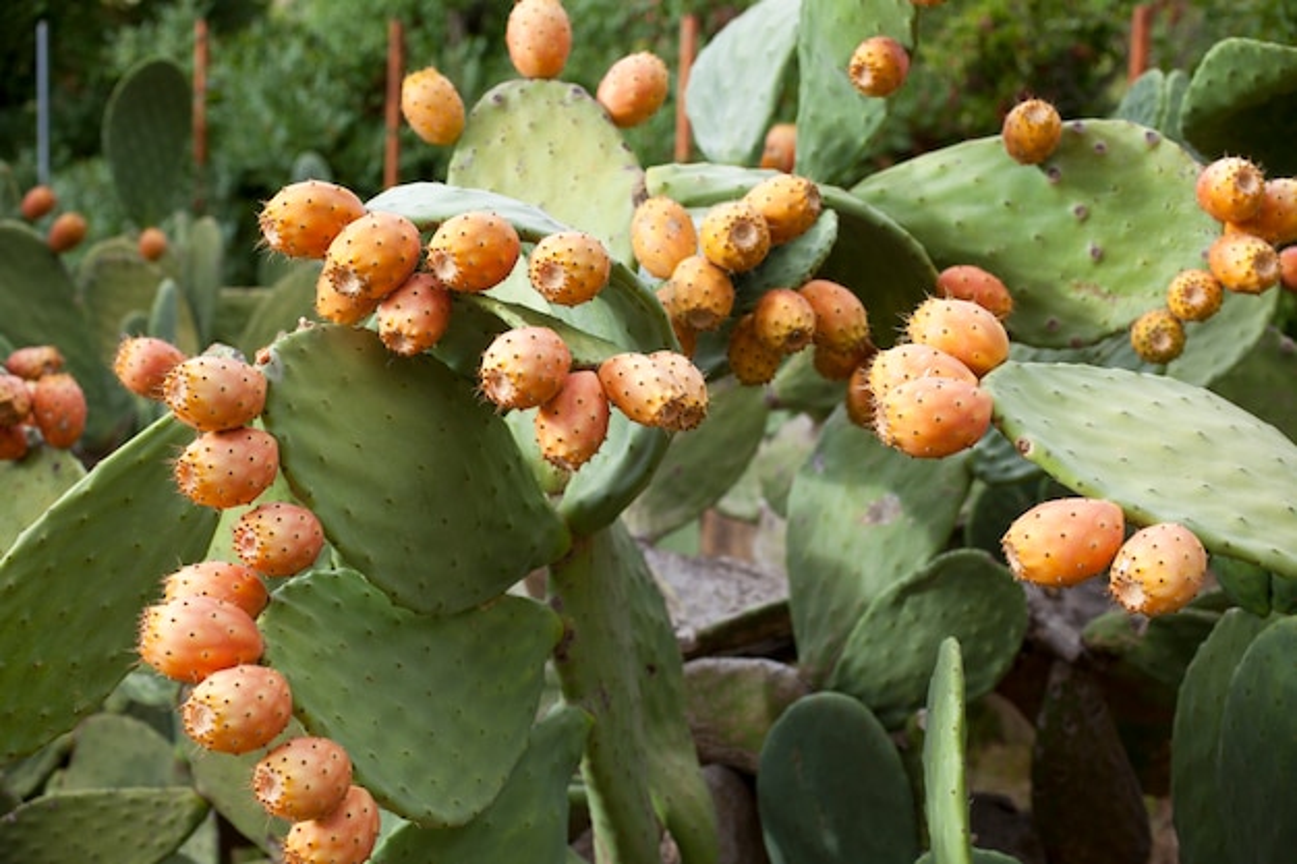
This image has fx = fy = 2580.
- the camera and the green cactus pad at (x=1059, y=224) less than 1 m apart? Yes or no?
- no
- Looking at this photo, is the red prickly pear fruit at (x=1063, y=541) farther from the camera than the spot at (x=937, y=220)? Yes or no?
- no
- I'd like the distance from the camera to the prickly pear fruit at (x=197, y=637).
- 1.44 m
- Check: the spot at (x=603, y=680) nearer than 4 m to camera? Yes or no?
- yes
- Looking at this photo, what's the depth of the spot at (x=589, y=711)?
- 1.83 m
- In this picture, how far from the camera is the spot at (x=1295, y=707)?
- 1.80 m
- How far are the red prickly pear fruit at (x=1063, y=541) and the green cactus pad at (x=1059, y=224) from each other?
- 0.63 m
